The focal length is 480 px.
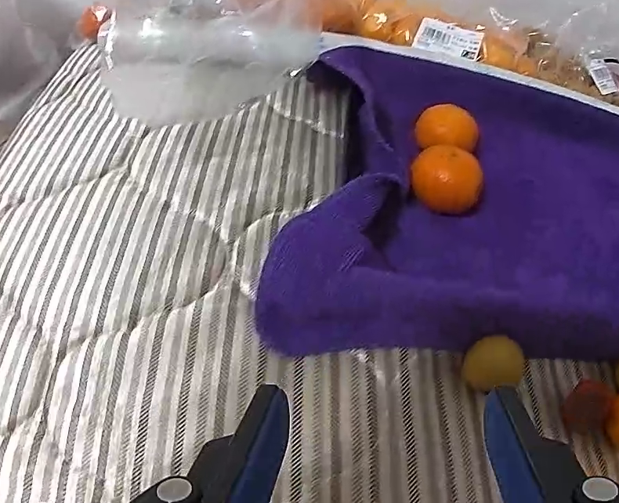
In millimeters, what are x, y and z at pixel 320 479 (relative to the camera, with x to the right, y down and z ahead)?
(2, 89, 173)

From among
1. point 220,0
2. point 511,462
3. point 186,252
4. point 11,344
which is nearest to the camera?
point 511,462

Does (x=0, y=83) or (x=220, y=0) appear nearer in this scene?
(x=220, y=0)

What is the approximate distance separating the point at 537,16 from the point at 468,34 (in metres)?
0.091

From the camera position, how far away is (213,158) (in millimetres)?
286

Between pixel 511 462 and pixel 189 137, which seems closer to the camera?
pixel 511 462

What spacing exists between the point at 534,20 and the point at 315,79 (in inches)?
9.69

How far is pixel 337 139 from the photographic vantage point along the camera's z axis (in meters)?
0.310

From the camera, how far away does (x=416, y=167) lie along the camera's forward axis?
0.259m

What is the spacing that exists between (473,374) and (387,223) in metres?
0.097

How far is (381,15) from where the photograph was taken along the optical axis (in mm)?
393

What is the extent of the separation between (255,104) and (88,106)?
0.402 ft

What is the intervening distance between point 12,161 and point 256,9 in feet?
0.628

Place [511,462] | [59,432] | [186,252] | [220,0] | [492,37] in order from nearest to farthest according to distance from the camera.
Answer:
[511,462], [59,432], [186,252], [220,0], [492,37]

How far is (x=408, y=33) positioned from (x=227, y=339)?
0.317m

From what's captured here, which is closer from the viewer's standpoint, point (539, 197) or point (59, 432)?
point (59, 432)

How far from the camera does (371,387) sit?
0.201 m

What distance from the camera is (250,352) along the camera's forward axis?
20.7 centimetres

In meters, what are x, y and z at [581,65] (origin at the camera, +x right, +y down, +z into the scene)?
(0.243, -0.177, 0.369)

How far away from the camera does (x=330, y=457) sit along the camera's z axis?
0.589ft

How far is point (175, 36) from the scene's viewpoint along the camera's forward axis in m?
0.254

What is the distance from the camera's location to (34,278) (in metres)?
0.219

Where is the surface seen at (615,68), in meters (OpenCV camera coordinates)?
(0.301, -0.192, 0.391)
